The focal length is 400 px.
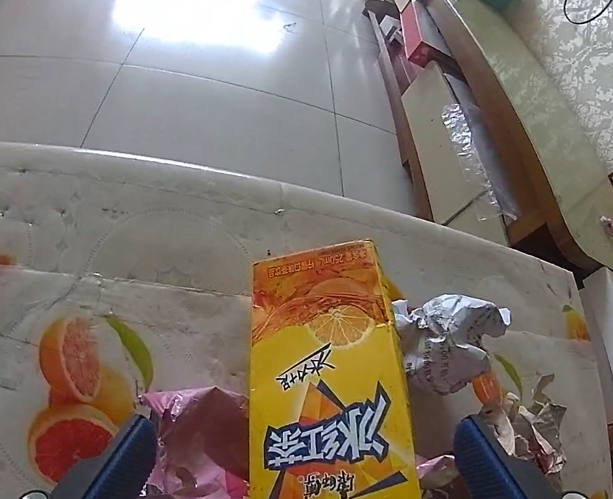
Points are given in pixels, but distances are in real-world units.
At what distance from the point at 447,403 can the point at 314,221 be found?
137 millimetres

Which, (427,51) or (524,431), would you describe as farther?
(427,51)

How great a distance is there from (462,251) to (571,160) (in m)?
0.61

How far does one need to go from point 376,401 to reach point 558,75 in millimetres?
1337

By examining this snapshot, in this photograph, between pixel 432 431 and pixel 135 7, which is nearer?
pixel 432 431

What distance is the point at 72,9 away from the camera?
37.13 inches

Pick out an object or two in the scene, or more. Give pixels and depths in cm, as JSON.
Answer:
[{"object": "yellow iced-tea carton", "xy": [336, 422], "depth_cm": 11.7}, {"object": "pink foil wrapper", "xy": [197, 460], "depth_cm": 12.6}, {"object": "crumpled grey paper ball", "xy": [444, 344], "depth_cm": 16.6}]

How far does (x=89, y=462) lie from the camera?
0.243ft

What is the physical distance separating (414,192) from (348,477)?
1.00 m

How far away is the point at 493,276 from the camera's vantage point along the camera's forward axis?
0.960 feet

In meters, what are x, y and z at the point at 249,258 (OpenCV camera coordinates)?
(-0.030, 0.005, 0.212)

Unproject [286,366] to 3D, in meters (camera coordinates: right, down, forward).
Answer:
(-0.007, 0.041, 0.137)

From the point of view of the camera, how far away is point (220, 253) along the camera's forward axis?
20.7 centimetres

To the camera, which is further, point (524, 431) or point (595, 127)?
point (595, 127)

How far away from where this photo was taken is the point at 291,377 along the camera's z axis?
133mm

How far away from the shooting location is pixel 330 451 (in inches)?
4.35

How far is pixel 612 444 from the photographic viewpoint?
0.38 meters

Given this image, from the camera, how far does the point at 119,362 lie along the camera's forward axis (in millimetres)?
158
